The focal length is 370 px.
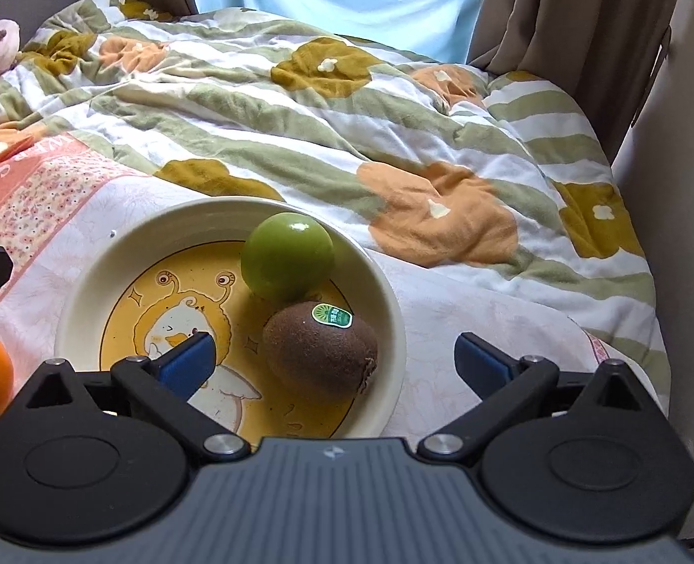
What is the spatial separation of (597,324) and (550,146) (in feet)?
1.662

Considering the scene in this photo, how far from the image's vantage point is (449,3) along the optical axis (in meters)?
1.003

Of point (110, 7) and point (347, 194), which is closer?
point (347, 194)

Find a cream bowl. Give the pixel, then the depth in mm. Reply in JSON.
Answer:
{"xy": [75, 290], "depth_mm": 184}

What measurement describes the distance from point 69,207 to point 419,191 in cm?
50.4

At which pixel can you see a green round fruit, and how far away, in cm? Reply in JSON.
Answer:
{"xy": [286, 258], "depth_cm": 20.5}

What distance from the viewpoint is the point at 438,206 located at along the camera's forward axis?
58.4 centimetres

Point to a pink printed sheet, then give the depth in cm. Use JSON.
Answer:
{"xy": [477, 311], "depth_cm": 26.2}

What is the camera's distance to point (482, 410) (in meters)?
0.071

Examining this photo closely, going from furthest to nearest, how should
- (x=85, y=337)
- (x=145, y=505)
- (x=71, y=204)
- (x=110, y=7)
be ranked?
(x=110, y=7)
(x=71, y=204)
(x=85, y=337)
(x=145, y=505)

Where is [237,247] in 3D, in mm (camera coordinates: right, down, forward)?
(-77, -24, 255)

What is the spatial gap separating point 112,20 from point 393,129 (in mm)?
1093

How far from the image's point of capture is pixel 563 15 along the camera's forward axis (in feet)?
2.276

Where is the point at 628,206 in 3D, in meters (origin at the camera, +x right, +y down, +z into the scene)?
(0.886, -0.209, 0.906)

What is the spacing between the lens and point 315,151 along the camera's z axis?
0.608 metres

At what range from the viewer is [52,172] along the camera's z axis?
0.927 ft

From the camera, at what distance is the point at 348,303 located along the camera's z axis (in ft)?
0.767

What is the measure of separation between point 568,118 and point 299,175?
0.688 meters

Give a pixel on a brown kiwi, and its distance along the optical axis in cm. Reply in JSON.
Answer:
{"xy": [318, 348], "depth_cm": 18.1}

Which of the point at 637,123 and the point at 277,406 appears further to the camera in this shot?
the point at 637,123

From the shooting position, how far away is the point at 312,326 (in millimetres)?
186
